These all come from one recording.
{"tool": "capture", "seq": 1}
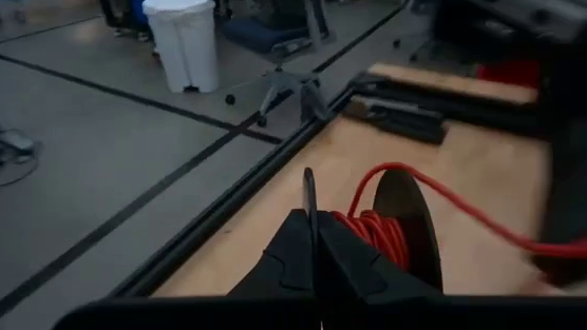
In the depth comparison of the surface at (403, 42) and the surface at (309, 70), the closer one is the surface at (309, 70).
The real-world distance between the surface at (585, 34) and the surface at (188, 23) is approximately 7.7 ft.
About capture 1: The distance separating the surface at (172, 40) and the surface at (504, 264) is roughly 7.7 ft.
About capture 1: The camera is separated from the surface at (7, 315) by 3.7 ft.
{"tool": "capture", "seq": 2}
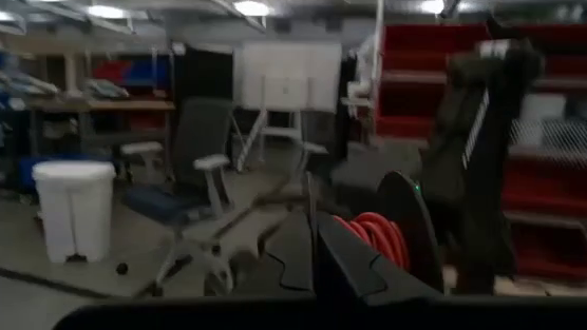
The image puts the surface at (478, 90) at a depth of 1.2 ft.
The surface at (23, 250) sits 7.4 ft from the camera.
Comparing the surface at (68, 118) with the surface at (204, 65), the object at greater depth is the surface at (204, 65).
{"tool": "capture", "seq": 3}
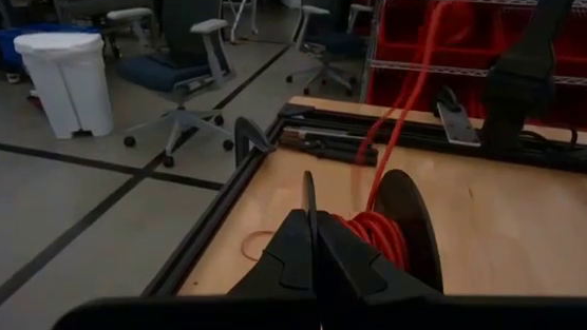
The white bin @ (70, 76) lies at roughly 6.5 ft from the camera.
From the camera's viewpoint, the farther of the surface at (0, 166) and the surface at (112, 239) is the surface at (0, 166).
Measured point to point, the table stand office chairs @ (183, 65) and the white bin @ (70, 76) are 2.3 ft apart.
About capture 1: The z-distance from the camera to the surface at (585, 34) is 0.4 ft.
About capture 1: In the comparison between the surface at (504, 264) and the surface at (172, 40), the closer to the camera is the surface at (504, 264).
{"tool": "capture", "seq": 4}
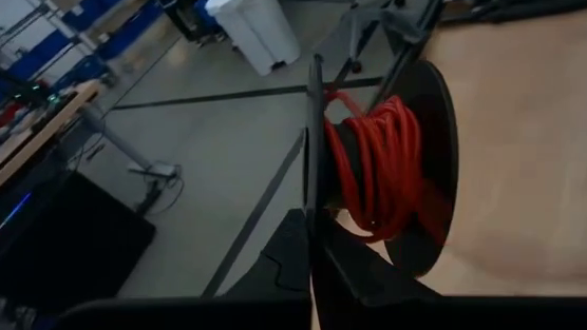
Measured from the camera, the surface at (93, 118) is 6.8 ft away.
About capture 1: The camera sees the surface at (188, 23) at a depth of 7.1 ft.
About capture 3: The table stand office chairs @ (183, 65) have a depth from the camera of 6.2 ft.
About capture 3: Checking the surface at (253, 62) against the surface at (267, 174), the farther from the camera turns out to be the surface at (253, 62).
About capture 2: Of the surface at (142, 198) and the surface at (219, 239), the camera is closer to the surface at (142, 198).
